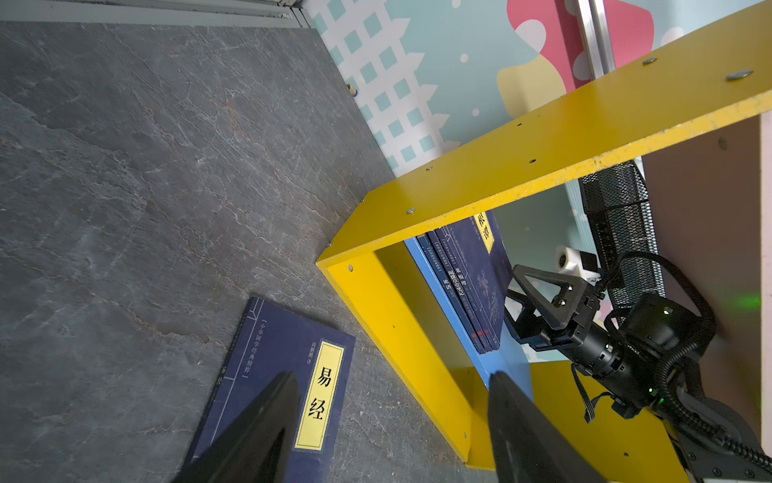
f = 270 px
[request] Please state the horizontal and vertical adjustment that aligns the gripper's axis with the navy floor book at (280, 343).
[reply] 11.0 cm to the left / 12.8 cm down.
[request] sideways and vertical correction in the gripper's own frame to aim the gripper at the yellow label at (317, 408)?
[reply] 7.5 cm to the left / 19.4 cm down.
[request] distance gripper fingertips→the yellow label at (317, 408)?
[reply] 23.9 cm.
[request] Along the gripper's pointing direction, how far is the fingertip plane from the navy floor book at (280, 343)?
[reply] 13.8 cm.
